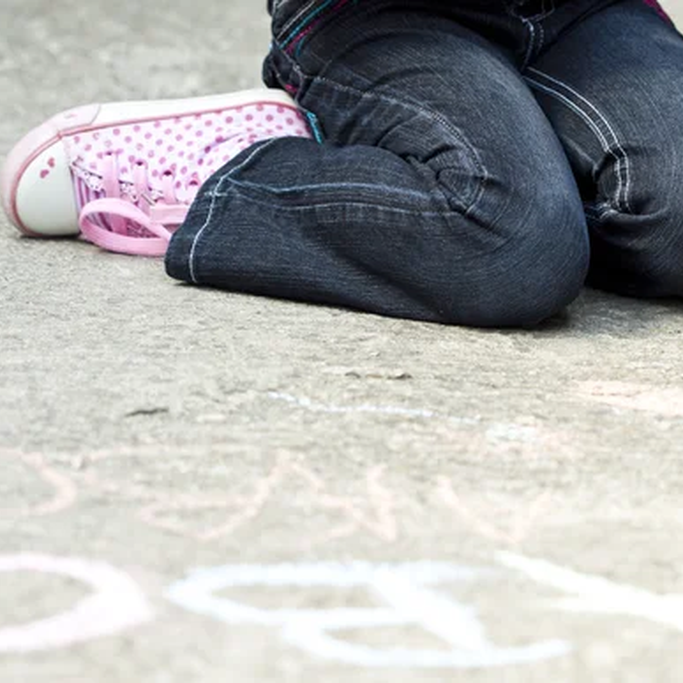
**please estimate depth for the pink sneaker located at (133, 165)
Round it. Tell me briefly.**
Roughly 1.5 m from the viewpoint.

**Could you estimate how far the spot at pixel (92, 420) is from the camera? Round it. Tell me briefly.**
Approximately 1.2 m.

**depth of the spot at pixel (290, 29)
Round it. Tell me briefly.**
Maybe 1.5 m.

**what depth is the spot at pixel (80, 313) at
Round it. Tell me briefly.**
1.3 m, roughly.

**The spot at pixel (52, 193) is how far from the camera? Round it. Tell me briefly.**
Roughly 1.5 m.

